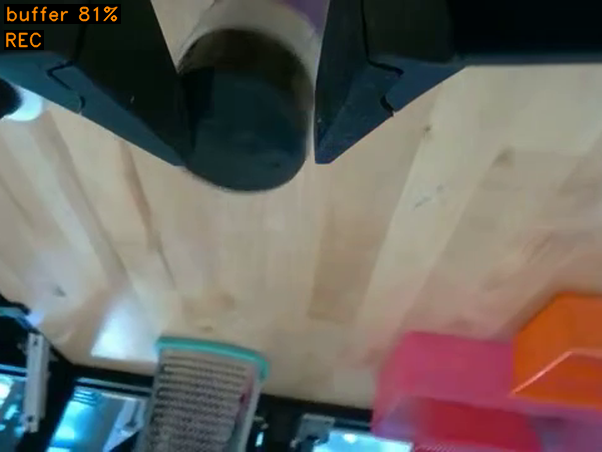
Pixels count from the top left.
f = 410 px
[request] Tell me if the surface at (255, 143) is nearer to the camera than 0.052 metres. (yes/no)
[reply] No
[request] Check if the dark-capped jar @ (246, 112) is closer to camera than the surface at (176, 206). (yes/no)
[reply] Yes
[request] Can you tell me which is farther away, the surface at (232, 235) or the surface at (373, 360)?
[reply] The surface at (373, 360)
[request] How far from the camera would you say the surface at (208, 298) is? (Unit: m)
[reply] 0.421 metres
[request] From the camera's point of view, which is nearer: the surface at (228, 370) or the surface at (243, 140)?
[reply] The surface at (243, 140)
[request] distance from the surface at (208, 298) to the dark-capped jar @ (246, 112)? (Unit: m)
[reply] 0.346 metres
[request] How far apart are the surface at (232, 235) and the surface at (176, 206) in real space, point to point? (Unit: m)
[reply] 0.051 metres
